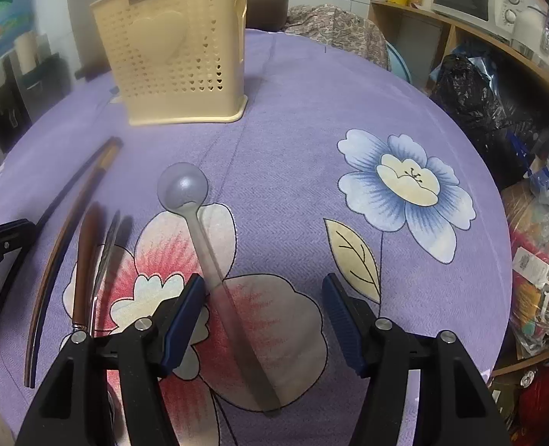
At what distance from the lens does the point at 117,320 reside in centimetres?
10.6

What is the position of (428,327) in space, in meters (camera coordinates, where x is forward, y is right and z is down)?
(0.111, 0.093, 0.063)

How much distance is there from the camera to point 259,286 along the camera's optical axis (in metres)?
0.126

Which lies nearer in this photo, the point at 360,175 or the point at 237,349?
the point at 237,349

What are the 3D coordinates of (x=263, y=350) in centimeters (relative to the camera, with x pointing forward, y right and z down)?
(10.6, -0.5, 6.4)

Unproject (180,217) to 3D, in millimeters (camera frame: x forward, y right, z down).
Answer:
(149, -63, -3)

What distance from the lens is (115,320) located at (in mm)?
106

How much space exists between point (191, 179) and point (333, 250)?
113mm

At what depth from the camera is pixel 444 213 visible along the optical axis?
0.160 m

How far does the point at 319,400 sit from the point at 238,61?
0.252 m

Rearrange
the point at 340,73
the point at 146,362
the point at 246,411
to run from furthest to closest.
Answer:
the point at 340,73, the point at 246,411, the point at 146,362

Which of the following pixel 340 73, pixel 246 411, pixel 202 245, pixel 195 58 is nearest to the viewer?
pixel 246 411

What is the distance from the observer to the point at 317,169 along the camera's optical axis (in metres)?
0.180

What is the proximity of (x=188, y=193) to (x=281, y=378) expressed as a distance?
0.133 meters

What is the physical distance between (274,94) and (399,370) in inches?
11.08

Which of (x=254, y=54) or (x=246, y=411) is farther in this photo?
(x=254, y=54)

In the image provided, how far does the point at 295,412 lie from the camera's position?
0.286ft

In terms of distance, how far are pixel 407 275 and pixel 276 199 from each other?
0.101m

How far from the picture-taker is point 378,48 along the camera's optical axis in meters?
0.595

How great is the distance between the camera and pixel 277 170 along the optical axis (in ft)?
0.583

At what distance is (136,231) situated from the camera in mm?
141

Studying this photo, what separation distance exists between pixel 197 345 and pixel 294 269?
0.222ft

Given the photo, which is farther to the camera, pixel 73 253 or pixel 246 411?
pixel 73 253
